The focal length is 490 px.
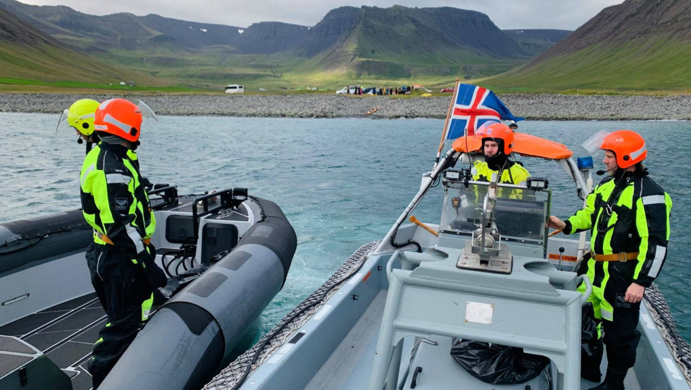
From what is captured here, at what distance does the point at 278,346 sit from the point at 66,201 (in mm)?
12767

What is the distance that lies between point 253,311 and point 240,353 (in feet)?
4.98

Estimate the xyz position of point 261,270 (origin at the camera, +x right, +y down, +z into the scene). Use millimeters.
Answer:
(-808, 730, 4688)

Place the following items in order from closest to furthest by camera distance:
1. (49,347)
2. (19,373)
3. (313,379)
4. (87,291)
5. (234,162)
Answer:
(19,373) < (313,379) < (49,347) < (87,291) < (234,162)

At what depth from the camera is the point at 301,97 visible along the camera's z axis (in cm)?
5522

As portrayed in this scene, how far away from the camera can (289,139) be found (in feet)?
98.9

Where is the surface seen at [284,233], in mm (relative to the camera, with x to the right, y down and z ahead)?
(-711, 449, 5695)

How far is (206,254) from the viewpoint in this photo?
19.7ft

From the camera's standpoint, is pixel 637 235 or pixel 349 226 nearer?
pixel 637 235

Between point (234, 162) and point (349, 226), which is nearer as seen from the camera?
point (349, 226)

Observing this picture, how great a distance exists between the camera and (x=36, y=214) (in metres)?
12.4

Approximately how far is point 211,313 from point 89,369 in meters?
0.91

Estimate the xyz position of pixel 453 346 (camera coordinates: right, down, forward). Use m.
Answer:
(0.64, 0.89, 2.87)

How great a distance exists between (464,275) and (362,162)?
62.7ft

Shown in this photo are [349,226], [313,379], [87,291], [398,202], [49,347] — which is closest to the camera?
[313,379]

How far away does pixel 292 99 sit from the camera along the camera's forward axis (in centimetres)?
5484

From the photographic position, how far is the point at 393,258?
291 centimetres

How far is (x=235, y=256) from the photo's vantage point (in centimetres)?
470

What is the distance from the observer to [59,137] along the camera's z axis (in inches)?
1057

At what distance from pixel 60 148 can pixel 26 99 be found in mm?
31865

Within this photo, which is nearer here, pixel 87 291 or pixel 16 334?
pixel 16 334

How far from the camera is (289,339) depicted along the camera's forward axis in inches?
131

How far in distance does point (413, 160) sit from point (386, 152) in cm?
276
